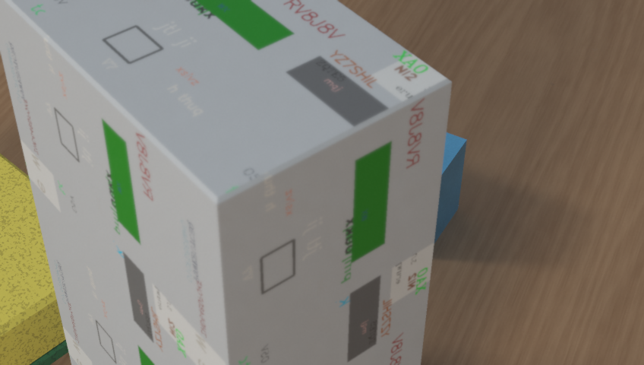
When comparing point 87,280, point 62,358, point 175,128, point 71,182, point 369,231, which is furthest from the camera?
point 62,358

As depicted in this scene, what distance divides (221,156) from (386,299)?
0.233 ft

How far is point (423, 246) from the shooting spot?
270mm

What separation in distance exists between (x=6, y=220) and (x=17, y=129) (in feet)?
0.309

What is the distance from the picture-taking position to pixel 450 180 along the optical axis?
43.5 cm

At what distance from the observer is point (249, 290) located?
9.21 inches

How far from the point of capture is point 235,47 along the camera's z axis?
0.246 metres

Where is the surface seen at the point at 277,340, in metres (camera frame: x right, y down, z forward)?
(-0.010, 0.035, 0.252)

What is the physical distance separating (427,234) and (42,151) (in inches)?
3.92

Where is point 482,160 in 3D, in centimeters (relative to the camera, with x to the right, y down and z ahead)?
(6.8, -0.9, 48.2)

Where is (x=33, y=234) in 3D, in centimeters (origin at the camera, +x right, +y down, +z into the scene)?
(-10.3, 1.8, 40.4)

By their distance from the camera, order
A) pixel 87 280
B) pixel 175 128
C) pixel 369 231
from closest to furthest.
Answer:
pixel 175 128 < pixel 369 231 < pixel 87 280

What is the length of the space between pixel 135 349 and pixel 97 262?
25 mm

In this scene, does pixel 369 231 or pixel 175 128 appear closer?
pixel 175 128

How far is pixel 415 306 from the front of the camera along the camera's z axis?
0.284 meters

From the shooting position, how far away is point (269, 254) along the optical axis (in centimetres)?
23.1

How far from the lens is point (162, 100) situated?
0.232m

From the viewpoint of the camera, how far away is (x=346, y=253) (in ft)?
0.820

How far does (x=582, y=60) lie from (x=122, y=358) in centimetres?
30.3

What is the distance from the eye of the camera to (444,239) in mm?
448

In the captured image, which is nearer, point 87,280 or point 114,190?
point 114,190

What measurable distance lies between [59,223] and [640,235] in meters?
0.245
